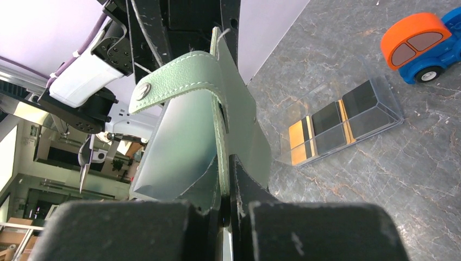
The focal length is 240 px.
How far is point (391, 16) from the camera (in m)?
0.385
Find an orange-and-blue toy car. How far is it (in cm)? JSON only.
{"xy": [421, 40], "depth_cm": 26.8}
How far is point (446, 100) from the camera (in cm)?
27.8
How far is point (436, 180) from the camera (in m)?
0.261
